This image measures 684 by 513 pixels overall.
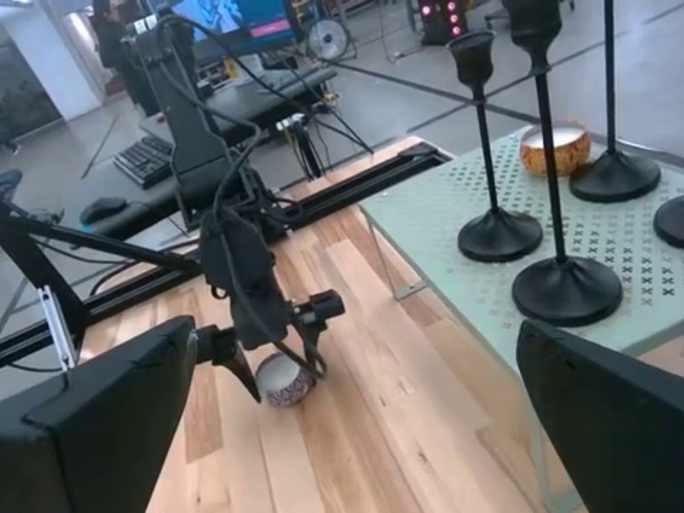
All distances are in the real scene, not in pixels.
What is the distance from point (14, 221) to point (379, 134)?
296.1cm

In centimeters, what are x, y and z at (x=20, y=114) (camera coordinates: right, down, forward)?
(-341.1, -150.5, 468.0)

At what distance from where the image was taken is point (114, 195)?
44.73 inches

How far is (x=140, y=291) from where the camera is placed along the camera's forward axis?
0.820 meters

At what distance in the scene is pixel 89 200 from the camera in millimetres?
1171

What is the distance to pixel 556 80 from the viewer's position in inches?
128.32

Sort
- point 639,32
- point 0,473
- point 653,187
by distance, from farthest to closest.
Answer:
point 639,32 → point 653,187 → point 0,473

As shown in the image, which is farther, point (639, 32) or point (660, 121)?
point (639, 32)

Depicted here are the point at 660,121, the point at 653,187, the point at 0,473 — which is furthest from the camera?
the point at 660,121

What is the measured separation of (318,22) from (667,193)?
5719 mm

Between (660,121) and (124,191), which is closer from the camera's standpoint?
(124,191)

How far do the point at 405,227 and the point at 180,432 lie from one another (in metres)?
0.358

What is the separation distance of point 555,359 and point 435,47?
17.250ft

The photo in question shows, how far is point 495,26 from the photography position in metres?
4.512

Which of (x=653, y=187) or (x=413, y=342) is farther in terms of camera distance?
(x=413, y=342)

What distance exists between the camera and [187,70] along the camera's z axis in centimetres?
51.7

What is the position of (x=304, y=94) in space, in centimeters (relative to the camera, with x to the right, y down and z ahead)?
(-9.8, -41.0, 117.1)

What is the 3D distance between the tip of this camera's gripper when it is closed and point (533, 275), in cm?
26.4

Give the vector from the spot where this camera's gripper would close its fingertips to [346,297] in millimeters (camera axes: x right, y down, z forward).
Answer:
(2, 38, 543)

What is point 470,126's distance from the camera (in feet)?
10.022

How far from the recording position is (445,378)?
49.3 cm

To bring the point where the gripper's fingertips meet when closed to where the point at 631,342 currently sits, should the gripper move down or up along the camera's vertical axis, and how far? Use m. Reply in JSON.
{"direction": "down", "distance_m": 0.033}

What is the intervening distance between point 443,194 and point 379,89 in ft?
13.457

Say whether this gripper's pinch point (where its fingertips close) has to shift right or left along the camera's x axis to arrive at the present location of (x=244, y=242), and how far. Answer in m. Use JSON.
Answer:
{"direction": "left", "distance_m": 0.094}

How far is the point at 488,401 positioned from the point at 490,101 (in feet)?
10.453

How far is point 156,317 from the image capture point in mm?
763

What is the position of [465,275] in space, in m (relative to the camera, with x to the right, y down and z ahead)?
(0.099, 0.016, 0.381)
